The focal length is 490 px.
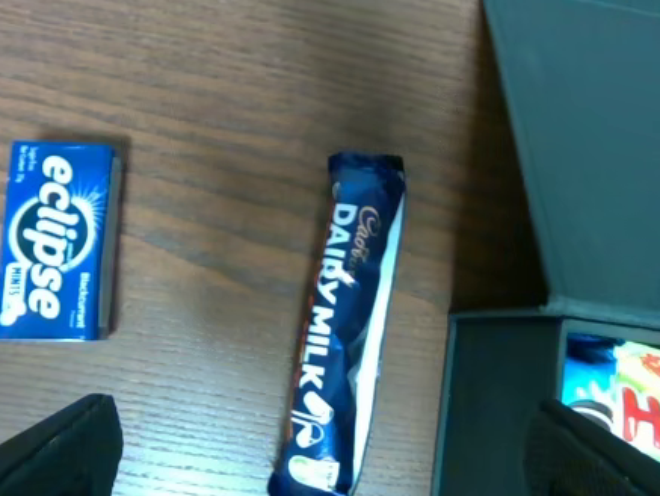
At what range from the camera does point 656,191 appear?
0.590 ft

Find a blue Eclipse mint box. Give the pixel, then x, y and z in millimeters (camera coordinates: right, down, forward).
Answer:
[59, 239], at (-102, -3, 182)

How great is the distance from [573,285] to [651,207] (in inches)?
2.16

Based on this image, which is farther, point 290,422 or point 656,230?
point 290,422

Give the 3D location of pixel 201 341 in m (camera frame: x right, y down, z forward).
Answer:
(-0.055, 0.039, 0.206)

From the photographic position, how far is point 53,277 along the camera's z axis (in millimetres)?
180

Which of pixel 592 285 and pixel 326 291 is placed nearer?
pixel 592 285

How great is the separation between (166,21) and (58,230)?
0.358ft

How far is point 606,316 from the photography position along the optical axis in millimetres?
146

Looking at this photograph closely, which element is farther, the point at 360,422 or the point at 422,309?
the point at 422,309

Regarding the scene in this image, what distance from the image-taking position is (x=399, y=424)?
8.38 inches

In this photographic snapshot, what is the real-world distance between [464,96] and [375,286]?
0.351ft

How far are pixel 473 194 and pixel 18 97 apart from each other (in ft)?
0.68

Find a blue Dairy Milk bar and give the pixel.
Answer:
(345, 331)

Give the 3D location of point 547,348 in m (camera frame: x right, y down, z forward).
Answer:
(0.066, 0.030, 0.149)

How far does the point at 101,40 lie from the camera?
0.714ft

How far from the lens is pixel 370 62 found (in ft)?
0.77

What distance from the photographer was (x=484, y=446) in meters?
0.18

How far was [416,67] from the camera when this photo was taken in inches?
9.28
